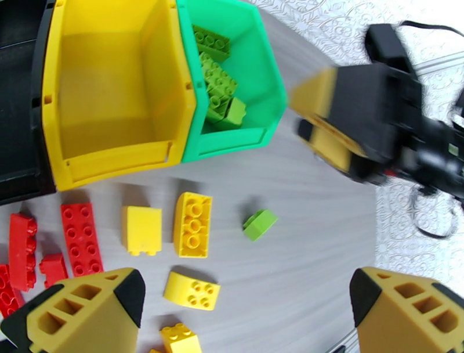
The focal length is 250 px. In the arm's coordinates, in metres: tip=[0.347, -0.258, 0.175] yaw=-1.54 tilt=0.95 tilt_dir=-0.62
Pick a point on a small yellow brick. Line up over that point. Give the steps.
Small yellow brick: at (179, 339)
Where the gripper would land: (141, 254)
Offset right in the image ≈ 0.035 m
Offset up in the image ≈ -0.094 m
Image right, in the arm's axes = (cos(yaw), sin(yaw)) = (cos(-1.54), sin(-1.54)) = (0.031, -1.000)
Image up, in the arm's axes = (-sin(yaw), cos(yaw)) = (1.000, 0.031)
Move = offset right × image right + offset up × image up = 0.035 × (0.031, -1.000) + (-0.094) × (1.000, 0.031) = (-0.093, -0.038) m
New position = tip + move = (0.347, -0.258) + (-0.093, -0.038) = (0.254, -0.296) m
Distance to move = √((-0.093)² + (-0.038)²) = 0.100 m
Lined up already (within 0.02 m)? 0.100 ≥ 0.02, so no
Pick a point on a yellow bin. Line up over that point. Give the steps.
Yellow bin: at (119, 103)
Where the gripper would land: (141, 254)
Offset right in the image ≈ -0.030 m
Offset up in the image ≈ 0.143 m
Image right, in the arm's axes = (cos(yaw), sin(yaw)) = (cos(-1.54), sin(-1.54)) = (0.031, -1.000)
Image up, in the arm's axes = (-sin(yaw), cos(yaw)) = (1.000, 0.031)
Move = offset right × image right + offset up × image up = -0.030 × (0.031, -1.000) + 0.143 × (1.000, 0.031) = (0.142, 0.034) m
New position = tip + move = (0.347, -0.258) + (0.142, 0.034) = (0.489, -0.224) m
Distance to move = √(0.142² + 0.034²) = 0.146 m
Lined up already (within 0.02 m)? 0.146 ≥ 0.02, so no
